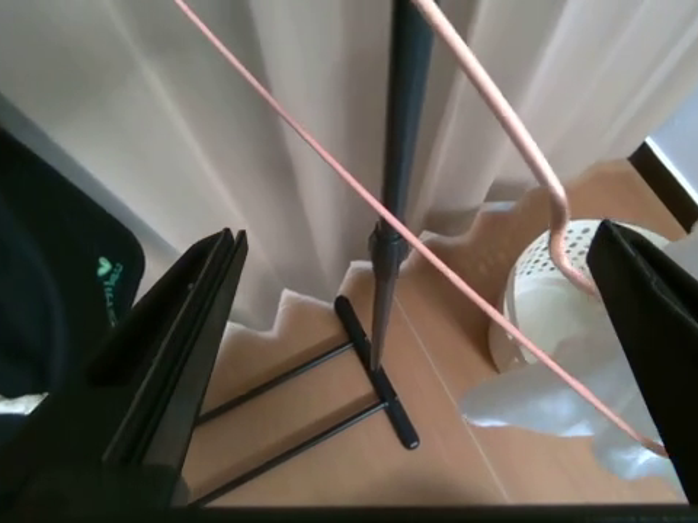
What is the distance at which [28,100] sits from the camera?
1.242 feet

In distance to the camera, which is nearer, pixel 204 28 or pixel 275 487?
pixel 204 28

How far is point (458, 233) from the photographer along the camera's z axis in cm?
127.6

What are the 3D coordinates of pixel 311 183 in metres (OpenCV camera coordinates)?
(-0.053, -0.113, 0.693)

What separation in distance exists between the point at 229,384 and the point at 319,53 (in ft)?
2.951

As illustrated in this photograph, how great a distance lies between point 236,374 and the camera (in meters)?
1.191

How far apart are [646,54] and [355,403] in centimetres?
93.5

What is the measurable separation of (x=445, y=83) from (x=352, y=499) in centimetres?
89.7

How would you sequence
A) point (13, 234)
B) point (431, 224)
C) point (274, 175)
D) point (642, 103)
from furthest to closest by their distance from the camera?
1. point (431, 224)
2. point (642, 103)
3. point (274, 175)
4. point (13, 234)

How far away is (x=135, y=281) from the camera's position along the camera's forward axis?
61.4 cm

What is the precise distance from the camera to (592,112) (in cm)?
95.3

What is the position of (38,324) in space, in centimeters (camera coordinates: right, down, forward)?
(-25.5, 5.2, 40.6)

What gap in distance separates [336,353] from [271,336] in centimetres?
17.4

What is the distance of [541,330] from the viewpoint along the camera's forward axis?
113.0cm

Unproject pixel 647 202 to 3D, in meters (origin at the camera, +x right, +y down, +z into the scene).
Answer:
(0.903, -0.179, 1.371)

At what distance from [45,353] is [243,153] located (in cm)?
30.9

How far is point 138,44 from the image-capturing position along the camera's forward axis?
1.344ft

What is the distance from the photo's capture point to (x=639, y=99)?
0.967 m

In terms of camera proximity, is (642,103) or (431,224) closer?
(642,103)

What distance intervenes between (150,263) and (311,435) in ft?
2.048

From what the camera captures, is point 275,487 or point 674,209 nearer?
point 275,487

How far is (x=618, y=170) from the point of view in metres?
1.421

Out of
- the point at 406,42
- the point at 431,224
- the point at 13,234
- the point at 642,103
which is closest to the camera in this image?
the point at 406,42
